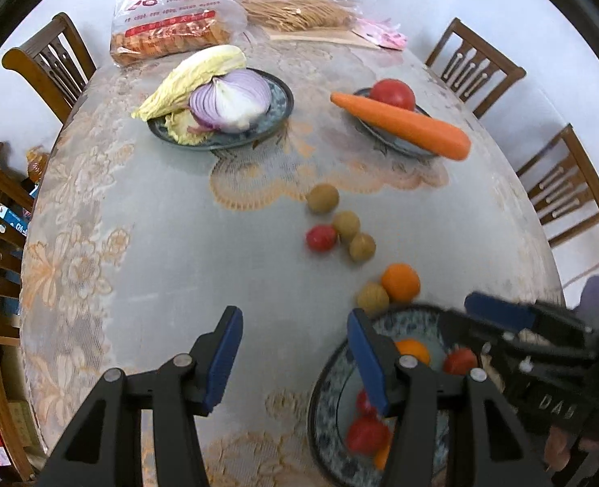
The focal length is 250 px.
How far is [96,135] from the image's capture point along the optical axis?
226mm

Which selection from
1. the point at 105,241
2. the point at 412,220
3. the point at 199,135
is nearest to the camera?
the point at 105,241

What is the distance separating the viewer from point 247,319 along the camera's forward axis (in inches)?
7.10

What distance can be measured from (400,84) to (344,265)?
256 mm

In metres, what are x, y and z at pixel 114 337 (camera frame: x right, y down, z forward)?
(-0.152, 0.077, 0.151)

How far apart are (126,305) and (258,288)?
115 mm

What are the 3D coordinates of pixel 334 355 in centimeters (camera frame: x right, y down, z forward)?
(2.5, 7.7, 15.9)

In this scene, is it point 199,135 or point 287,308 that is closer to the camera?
point 287,308

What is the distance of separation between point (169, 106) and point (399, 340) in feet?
1.040

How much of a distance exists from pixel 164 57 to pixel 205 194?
0.366 m

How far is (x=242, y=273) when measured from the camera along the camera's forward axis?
194 millimetres

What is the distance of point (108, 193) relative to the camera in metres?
0.199

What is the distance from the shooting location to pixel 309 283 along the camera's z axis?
0.200 m

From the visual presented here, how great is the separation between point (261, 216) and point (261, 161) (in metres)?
0.065

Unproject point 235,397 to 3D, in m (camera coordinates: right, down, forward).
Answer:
(-0.047, 0.114, 0.155)

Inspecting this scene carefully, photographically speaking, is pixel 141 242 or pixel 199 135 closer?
pixel 141 242

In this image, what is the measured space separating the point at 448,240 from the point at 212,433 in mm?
297

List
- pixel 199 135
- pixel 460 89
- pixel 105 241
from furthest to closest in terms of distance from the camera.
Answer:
pixel 460 89 > pixel 199 135 > pixel 105 241

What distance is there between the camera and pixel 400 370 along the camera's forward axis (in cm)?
6.9

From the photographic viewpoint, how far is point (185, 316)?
6.77 inches

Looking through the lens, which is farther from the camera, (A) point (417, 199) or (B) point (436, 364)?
(A) point (417, 199)

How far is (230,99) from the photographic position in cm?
20.8

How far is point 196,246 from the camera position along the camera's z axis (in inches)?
7.70
